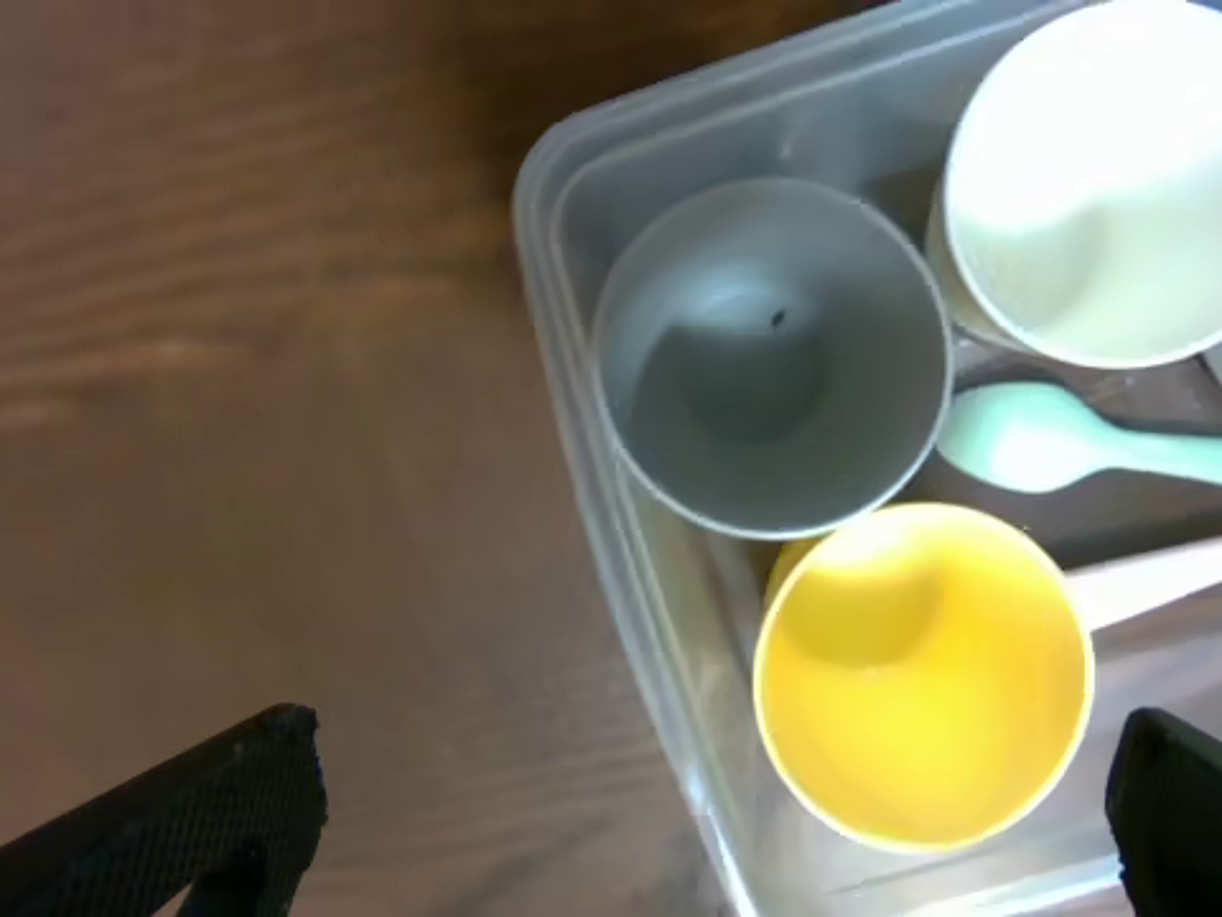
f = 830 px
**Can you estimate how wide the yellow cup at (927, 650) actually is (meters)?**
0.073 meters

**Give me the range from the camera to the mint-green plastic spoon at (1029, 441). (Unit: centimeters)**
25.1 centimeters

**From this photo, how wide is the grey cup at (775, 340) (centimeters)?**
7.4 centimeters

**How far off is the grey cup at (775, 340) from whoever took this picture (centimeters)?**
22.1 centimeters

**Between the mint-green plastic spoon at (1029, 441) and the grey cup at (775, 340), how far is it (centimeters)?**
9.0 centimeters

